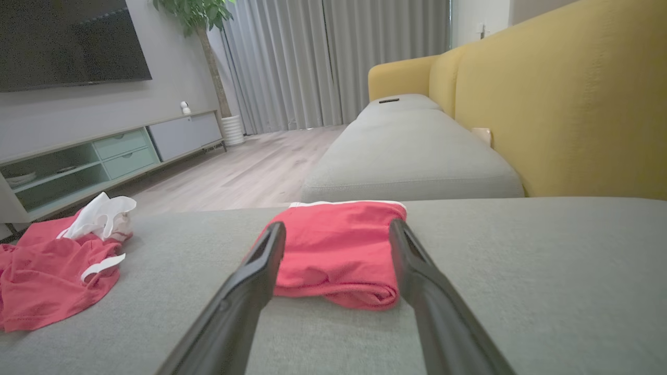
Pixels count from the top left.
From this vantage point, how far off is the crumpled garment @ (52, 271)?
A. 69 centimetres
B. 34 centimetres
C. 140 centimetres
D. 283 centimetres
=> B. 34 centimetres
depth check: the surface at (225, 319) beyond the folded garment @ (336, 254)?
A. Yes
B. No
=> B. No
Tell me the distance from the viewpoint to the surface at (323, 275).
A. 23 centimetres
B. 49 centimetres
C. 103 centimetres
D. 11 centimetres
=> A. 23 centimetres
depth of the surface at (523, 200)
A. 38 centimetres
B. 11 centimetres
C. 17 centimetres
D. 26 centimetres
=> A. 38 centimetres
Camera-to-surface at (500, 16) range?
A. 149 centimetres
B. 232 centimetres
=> A. 149 centimetres
